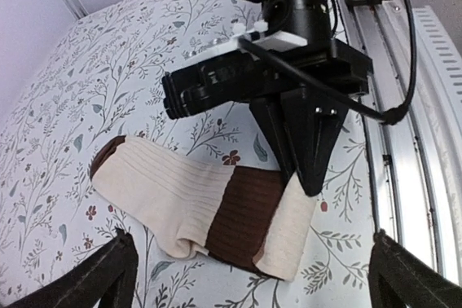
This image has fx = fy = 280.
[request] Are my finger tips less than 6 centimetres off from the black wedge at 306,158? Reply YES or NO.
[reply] NO
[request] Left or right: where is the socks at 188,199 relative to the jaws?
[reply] Left
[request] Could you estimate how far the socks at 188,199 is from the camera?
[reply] 23.7 centimetres
